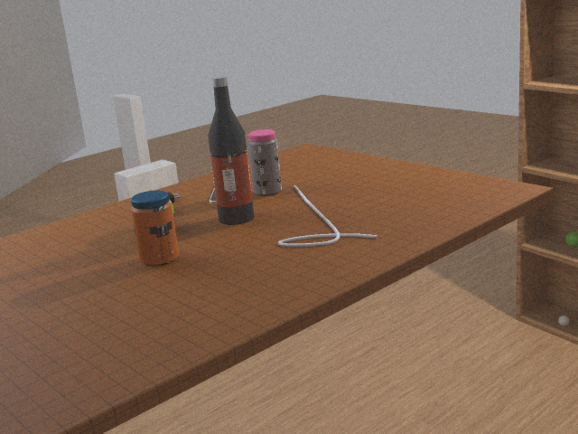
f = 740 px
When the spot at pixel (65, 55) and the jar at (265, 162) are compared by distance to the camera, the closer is the jar at (265, 162).
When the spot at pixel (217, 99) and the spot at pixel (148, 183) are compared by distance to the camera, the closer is the spot at pixel (217, 99).
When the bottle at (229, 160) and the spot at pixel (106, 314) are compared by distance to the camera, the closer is the spot at pixel (106, 314).
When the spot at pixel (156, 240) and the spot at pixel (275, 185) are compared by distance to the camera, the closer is the spot at pixel (156, 240).
